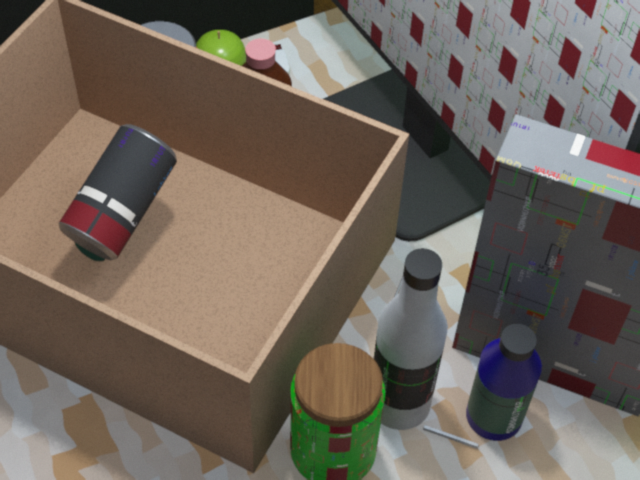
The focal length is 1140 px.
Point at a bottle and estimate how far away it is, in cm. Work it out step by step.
Location: (411, 342)
Edge pixels: (377, 331), (443, 346)
Apparent span = √((443 − 377)² + (346 − 331)²) = 68 px
Actual span ≈ 5.8 cm
Depth = focal length × actual span ÷ apparent span = 1140 × 5.8 ÷ 68 = 97.2 cm
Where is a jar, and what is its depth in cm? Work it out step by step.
Location: (336, 413)
Edge pixels: (290, 411), (382, 411)
Apparent span = 382 − 290 = 92 px
Actual span ≈ 7.8 cm
Depth = focal length × actual span ÷ apparent span = 1140 × 7.8 ÷ 92 = 96.7 cm
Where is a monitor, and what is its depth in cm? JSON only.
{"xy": [489, 84], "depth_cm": 106.4}
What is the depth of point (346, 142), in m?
1.112
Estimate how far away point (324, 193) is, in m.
1.192
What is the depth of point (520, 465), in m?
1.058
